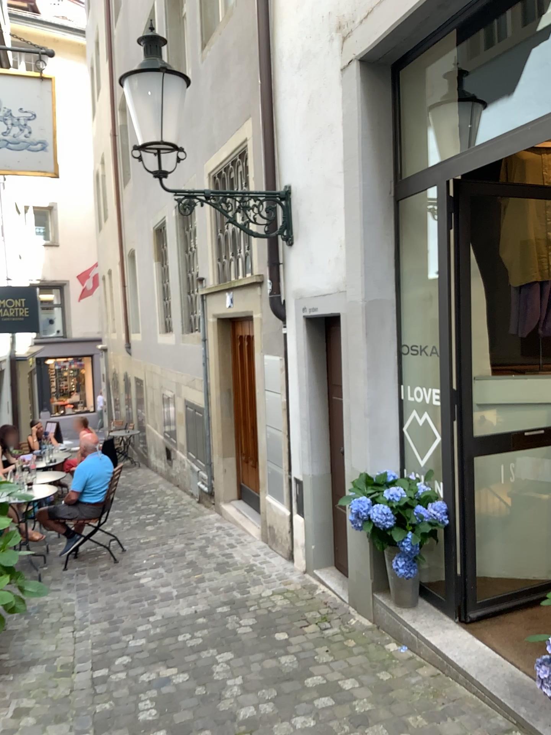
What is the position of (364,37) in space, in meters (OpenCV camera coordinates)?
(0.47, -1.77, 3.33)

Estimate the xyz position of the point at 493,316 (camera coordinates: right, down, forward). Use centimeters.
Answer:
(147, -33, 416)

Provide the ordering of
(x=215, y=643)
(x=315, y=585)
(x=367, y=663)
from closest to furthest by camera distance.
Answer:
1. (x=367, y=663)
2. (x=215, y=643)
3. (x=315, y=585)

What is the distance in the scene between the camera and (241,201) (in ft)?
15.0

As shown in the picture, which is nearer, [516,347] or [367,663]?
[367,663]

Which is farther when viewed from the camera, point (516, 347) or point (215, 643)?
point (516, 347)

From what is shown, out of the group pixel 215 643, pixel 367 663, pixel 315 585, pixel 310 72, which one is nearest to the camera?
pixel 367 663

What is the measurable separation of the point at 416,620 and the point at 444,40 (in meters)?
3.24

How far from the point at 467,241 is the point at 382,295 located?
62cm

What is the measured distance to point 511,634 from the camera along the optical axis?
321cm

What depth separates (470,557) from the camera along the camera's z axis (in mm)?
3352

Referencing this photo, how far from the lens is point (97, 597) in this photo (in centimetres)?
466

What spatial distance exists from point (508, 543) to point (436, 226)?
2.08 meters

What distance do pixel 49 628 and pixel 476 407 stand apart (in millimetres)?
3148

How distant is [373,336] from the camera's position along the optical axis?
367cm

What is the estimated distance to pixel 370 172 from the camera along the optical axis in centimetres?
362

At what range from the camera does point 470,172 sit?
3412 mm

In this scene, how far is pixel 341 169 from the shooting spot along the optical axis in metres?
3.73

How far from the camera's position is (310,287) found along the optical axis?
4.36m

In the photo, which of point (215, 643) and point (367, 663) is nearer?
point (367, 663)

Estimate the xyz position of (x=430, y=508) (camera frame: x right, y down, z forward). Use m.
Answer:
(0.85, 0.79, 3.40)

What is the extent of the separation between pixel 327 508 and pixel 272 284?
70.4 inches

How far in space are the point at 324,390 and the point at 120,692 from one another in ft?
7.76
